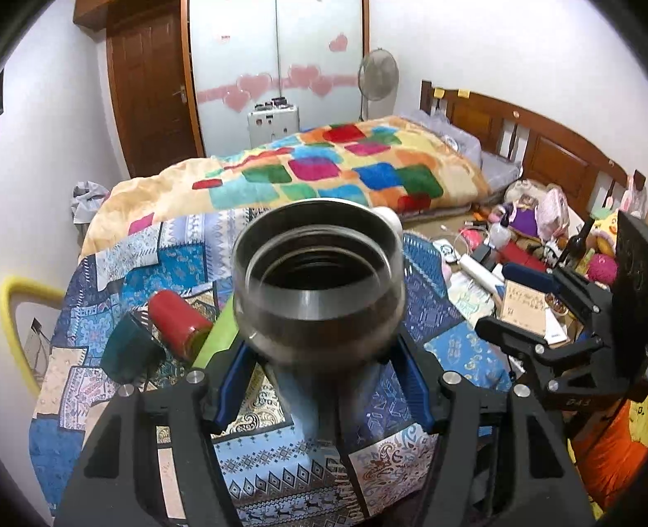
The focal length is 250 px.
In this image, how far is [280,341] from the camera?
79 mm

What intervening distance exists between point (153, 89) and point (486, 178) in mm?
2843

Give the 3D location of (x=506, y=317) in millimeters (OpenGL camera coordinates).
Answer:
(364, -108, -402)

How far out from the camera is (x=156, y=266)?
1.634 ft

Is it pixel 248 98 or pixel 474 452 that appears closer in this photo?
pixel 474 452

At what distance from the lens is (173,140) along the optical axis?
2.06 m

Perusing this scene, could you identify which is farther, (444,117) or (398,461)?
(444,117)

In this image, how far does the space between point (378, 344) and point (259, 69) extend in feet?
7.24

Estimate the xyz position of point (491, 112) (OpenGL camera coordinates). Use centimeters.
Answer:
(90.2, 81.2, -96.3)

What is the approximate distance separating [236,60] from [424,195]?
5.937 feet

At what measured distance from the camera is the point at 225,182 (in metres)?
0.68

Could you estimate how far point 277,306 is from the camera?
7.6 centimetres

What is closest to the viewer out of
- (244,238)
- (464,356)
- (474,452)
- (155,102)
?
(474,452)

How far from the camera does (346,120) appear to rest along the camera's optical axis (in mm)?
2073

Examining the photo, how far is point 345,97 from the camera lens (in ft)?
6.33

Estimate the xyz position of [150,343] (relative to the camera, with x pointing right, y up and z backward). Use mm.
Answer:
(-220, -102, -255)

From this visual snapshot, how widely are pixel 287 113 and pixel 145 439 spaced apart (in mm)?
1860

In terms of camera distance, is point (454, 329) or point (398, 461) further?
point (454, 329)

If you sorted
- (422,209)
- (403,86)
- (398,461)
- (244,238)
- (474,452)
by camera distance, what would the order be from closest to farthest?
(474,452) < (244,238) < (398,461) < (422,209) < (403,86)

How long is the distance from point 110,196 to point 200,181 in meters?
0.38

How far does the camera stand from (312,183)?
0.75m

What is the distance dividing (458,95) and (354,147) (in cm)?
86.3

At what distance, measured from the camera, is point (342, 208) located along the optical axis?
4.17 inches
